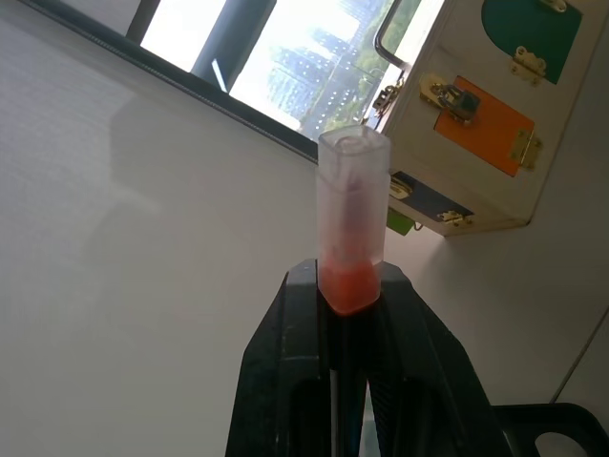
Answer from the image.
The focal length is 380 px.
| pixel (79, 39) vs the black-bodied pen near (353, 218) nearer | black-bodied pen near (353, 218) |
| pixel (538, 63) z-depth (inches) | 11 |
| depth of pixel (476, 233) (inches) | 13 |
